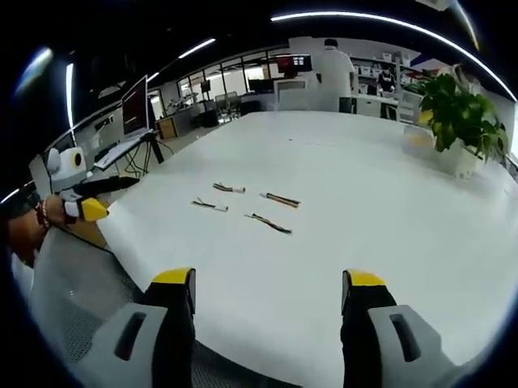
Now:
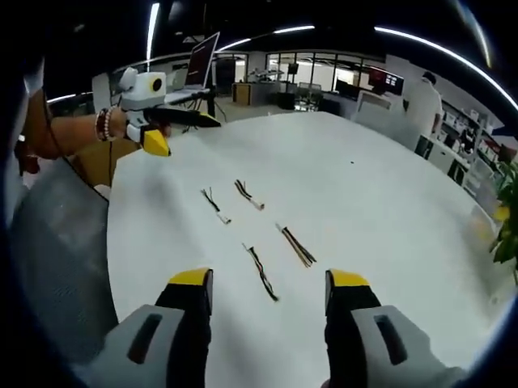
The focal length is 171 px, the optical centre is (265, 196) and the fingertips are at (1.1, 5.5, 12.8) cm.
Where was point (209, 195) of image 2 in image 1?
[200, 202]
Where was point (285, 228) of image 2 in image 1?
[267, 193]
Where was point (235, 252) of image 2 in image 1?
[243, 222]
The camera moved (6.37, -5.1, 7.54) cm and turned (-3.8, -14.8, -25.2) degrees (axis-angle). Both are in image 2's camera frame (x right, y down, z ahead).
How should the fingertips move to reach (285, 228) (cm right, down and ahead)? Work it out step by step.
Same point in image 1: (267, 193)
Lens distortion: small
Corrected for the turn = (267, 193) rotated by (3.8, 14.8, 25.2) degrees = (315, 193)
Shift in y = 193 - 228 = -35 px
Pixels from centre = 193 - 196 = -3 px
Depth = (focal length * move down - pixels from centre * move ahead) / shift = (171 * (-5.1) - (-3) * 7.54) / (-35) = (-872.1 - (-22.62)) / (-35) = -849.48 / (-35) = 24.3 cm
Right of the camera = (x - centre x) * depth / focal length = (285 - 265) * 24.3 / 171 = 2.8 cm
Down from the camera = (y - centre y) * depth / focal length = (228 - 196) * 24.3 / 171 = 4.5 cm
Offset = (right, down, depth) - fingertips = (2.8, 4.5, 24.3) - (1.1, 5.5, 12.8) = (1.7, -1.0, 11.5) cm
Is that point where the fingertips would close? no
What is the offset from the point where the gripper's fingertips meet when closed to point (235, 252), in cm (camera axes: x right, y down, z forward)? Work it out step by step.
Same point in image 1: (243, 222)
Lens distortion: small
Corrected for the turn = (243, 222) rotated by (3.8, 14.8, 25.2) degrees = (280, 209)
Shift in x = 280 - 235 = 45 px
Pixels from centre = 280 - 265 = 15 px
Depth = (focal length * move right - pixels from centre * move ahead) / shift = (171 * 6.37 - 15 * 7.54) / 45 = (1089.27 - 113.1) / 45 = 976.17 / 45 = 21.7 cm
Right of the camera ~ -3.9 cm
Down from the camera ~ 7.6 cm
Offset = (right, down, depth) - fingertips = (-3.9, 7.6, 21.7) - (1.1, 5.5, 12.8) = (-5.0, 2.1, 8.9) cm
Is that point where the fingertips would close? no
